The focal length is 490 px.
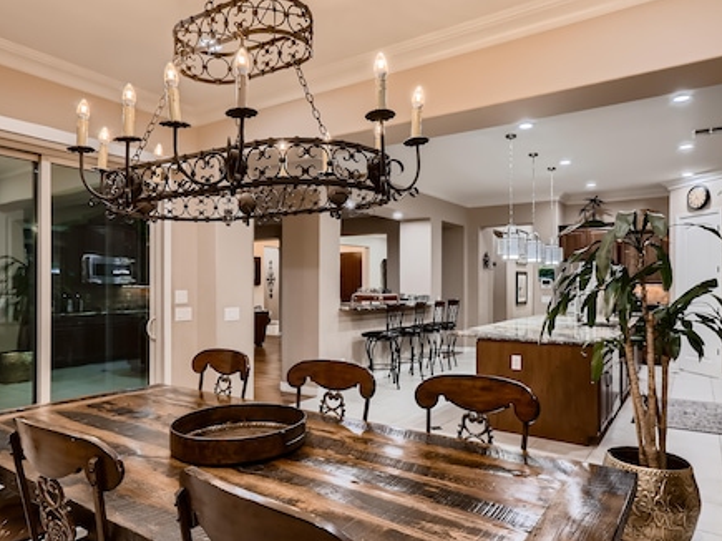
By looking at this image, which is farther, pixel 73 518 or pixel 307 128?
pixel 307 128

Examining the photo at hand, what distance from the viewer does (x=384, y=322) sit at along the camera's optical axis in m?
7.29

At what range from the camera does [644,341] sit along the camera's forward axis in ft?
8.34

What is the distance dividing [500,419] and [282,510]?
12.8 feet

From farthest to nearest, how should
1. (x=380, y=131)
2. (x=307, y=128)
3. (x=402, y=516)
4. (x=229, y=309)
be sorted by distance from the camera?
(x=229, y=309) → (x=307, y=128) → (x=380, y=131) → (x=402, y=516)

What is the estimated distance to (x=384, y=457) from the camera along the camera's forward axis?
1.75 m

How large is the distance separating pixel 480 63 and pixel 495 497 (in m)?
2.49

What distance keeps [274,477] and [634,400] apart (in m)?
1.99

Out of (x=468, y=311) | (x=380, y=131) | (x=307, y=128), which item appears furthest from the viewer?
(x=468, y=311)

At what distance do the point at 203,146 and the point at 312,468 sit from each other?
358 cm

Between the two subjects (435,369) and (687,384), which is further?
(435,369)

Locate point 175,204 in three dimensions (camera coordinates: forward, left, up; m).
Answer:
(4.47, 1.61, 0.57)

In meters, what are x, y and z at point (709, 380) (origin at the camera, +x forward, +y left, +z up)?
(6.35, -4.74, -1.50)

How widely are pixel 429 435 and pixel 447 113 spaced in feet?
6.56

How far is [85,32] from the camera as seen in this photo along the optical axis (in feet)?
10.4

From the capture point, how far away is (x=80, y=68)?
3.70 metres

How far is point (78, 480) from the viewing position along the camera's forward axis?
5.52 feet

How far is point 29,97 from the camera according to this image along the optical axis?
359cm

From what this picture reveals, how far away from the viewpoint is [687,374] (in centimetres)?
682

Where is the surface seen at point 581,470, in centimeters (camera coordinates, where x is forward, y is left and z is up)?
(160, -75, -67)

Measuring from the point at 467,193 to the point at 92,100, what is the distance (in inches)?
241

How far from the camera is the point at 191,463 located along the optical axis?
1.74 meters

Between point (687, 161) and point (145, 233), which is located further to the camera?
point (687, 161)
